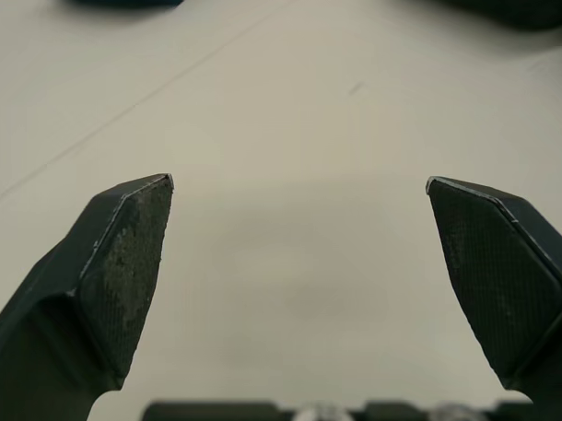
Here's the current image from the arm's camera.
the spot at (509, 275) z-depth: 6.6cm
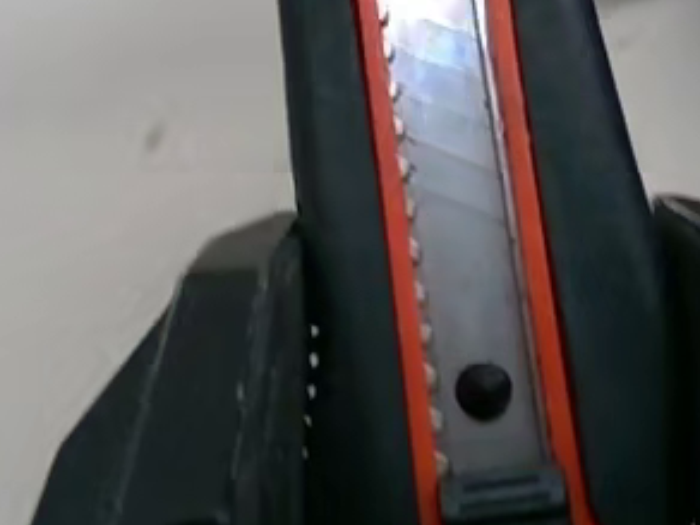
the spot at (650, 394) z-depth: 8.1cm
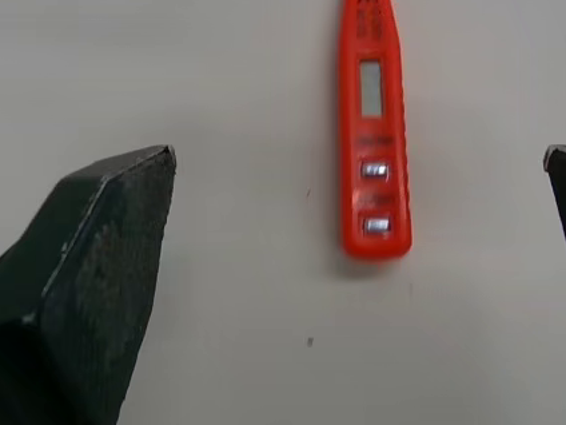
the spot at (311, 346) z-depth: 12.8cm
